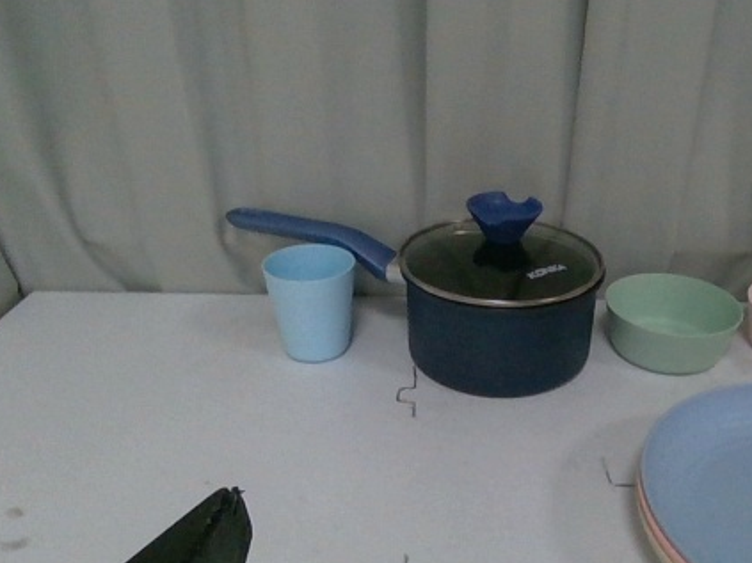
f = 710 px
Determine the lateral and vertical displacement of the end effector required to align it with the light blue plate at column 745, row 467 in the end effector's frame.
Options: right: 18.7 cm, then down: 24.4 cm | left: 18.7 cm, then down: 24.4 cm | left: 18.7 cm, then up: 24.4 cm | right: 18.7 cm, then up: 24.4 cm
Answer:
right: 18.7 cm, then down: 24.4 cm
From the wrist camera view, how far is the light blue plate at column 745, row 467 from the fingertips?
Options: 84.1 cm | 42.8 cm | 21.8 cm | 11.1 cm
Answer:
42.8 cm
